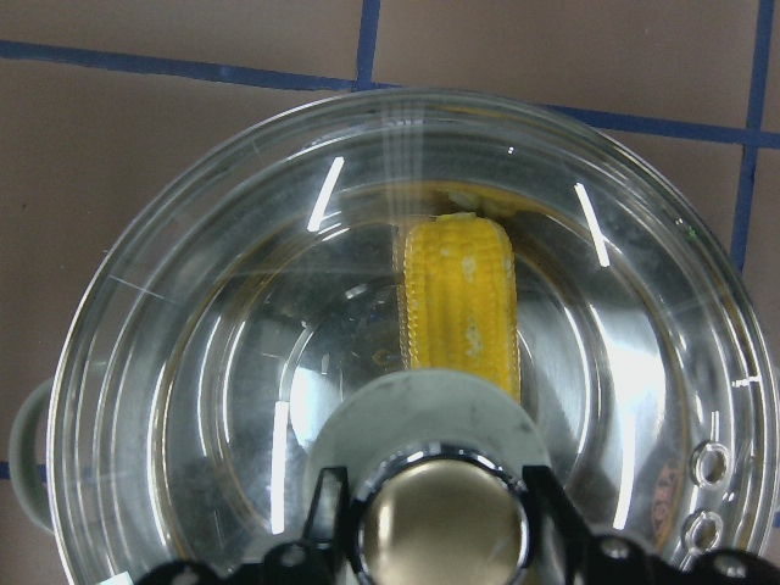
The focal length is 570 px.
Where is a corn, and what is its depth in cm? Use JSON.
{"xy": [458, 262], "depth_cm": 23.6}
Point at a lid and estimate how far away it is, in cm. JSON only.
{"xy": [252, 372], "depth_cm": 21.6}
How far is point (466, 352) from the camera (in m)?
0.242
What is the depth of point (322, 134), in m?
0.183
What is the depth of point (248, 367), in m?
0.215
